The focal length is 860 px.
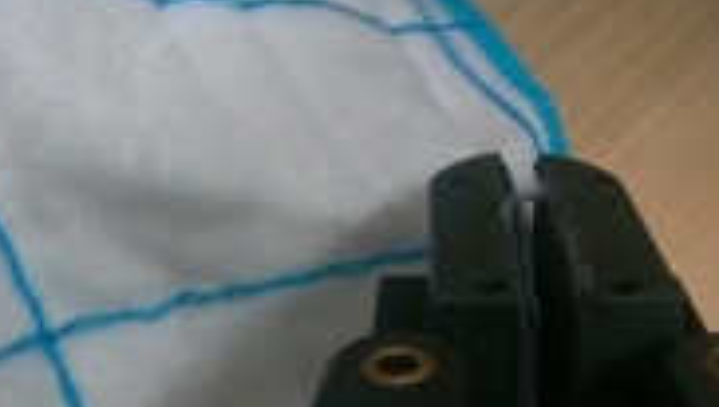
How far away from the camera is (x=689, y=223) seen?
14.9 cm

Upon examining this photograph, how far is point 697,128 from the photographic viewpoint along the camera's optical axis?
0.159 metres

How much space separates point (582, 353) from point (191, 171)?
2.10 inches

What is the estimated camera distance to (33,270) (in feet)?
0.322

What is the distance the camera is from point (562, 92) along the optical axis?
0.158 m

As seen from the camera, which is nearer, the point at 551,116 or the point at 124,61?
the point at 124,61

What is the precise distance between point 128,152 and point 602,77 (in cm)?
9.5

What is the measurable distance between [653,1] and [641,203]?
0.163ft

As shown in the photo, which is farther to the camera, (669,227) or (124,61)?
(669,227)

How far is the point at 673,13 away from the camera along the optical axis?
6.80 inches

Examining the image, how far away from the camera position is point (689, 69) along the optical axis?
16.6 centimetres

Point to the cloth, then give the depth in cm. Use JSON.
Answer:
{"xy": [1, 124], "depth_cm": 10.2}

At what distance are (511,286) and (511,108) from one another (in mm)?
75

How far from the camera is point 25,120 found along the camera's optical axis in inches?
4.05

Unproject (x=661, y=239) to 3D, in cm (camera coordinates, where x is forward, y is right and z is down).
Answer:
(14.6, 5.3, 0.6)

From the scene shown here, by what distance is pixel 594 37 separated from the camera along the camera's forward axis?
0.165m

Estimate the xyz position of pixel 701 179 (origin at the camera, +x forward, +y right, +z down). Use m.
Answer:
(0.154, 0.063, -0.004)
